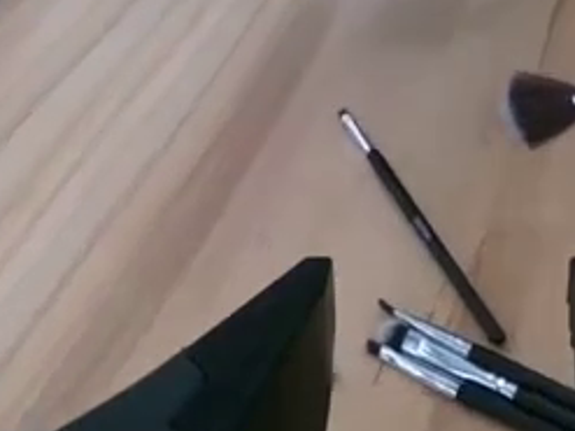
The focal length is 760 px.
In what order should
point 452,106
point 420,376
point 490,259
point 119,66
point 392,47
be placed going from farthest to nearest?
point 119,66
point 392,47
point 452,106
point 490,259
point 420,376

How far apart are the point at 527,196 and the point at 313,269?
0.657ft

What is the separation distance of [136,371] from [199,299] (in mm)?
34

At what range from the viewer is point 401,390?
0.243 metres

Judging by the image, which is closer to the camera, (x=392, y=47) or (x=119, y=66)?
(x=392, y=47)

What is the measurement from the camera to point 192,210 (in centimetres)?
32.8

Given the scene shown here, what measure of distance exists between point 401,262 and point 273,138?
0.321ft

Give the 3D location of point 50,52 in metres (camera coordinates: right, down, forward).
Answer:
(-0.136, -0.095, 0.453)

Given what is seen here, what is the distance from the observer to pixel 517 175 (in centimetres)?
28.8

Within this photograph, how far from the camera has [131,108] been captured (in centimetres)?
39.3

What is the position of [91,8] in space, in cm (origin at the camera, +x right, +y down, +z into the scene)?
(-11.9, -12.9, 47.9)

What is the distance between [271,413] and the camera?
72 millimetres

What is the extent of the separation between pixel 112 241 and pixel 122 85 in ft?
0.372

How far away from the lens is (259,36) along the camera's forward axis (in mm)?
406

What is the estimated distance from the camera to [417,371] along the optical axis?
24.2 cm

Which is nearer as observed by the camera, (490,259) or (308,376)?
(308,376)

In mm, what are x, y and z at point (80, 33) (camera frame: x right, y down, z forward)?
(-121, -108, 459)

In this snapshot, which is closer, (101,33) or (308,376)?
(308,376)

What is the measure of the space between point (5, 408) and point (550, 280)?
0.197 m

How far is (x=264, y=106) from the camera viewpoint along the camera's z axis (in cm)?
36.2

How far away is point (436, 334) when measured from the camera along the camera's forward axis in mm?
246

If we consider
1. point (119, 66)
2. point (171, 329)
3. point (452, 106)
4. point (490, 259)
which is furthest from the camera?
point (119, 66)

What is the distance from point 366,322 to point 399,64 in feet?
0.478
